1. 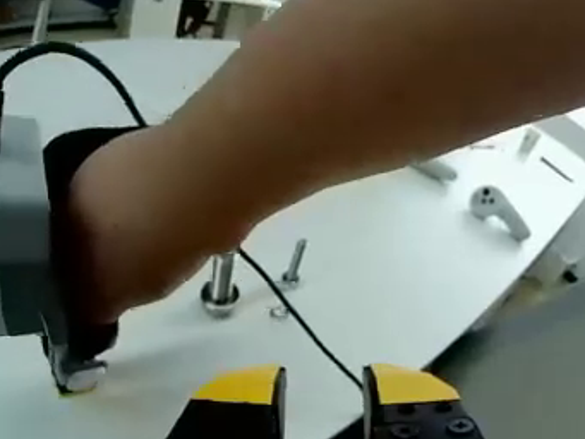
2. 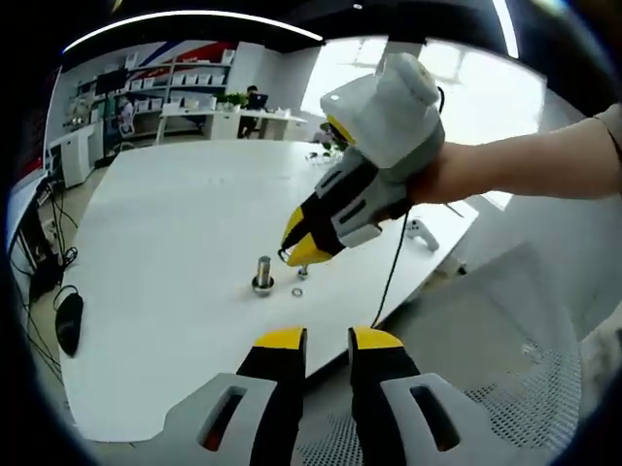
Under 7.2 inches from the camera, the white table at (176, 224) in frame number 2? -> no
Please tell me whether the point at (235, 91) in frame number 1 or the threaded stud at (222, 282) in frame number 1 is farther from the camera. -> the threaded stud at (222, 282) in frame number 1
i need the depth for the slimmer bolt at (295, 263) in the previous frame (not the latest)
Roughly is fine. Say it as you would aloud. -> fifteen inches
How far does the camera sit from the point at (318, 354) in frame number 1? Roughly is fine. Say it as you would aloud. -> twelve inches
